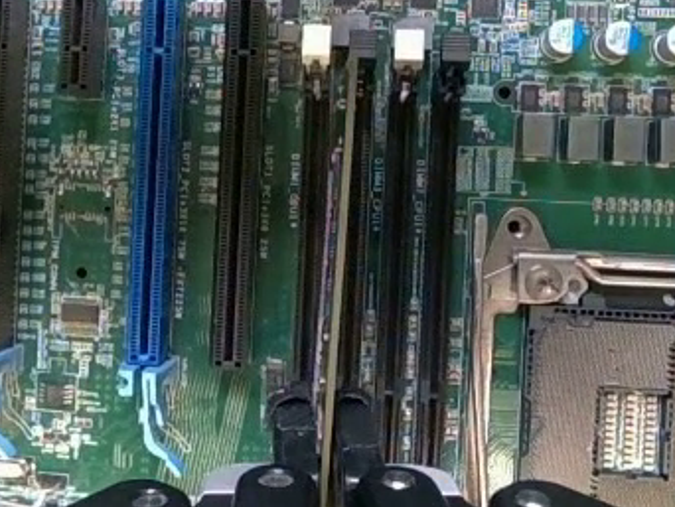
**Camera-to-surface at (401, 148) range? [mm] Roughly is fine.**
186 mm

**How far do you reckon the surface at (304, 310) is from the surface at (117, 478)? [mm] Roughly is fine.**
64 mm

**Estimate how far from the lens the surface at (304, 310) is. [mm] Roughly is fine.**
190 mm

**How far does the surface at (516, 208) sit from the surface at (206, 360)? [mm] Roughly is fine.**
84 mm

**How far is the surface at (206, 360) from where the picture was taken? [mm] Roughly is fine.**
193 mm

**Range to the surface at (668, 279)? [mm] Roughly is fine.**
189 mm

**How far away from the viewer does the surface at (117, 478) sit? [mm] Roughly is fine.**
194 mm

